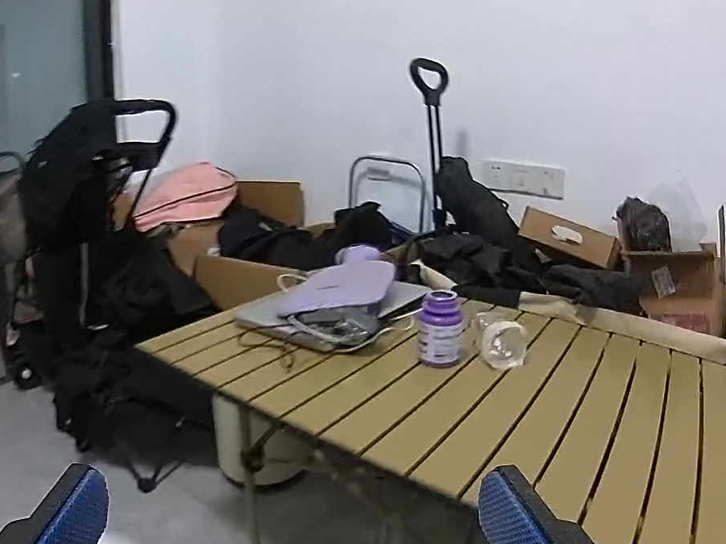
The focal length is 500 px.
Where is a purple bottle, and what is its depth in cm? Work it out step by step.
Position in the image: (442, 324)
Opposite edges: (441, 291), (441, 367)
Apparent size = 367 - 291 = 76 px
Physical size ≈ 10.4 cm
Distance from the camera = focal length × physical size / apparent size = 500 × 10.4 / 76 = 68.4 cm
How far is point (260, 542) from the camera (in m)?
0.896
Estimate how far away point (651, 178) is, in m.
0.991
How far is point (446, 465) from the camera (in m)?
0.473
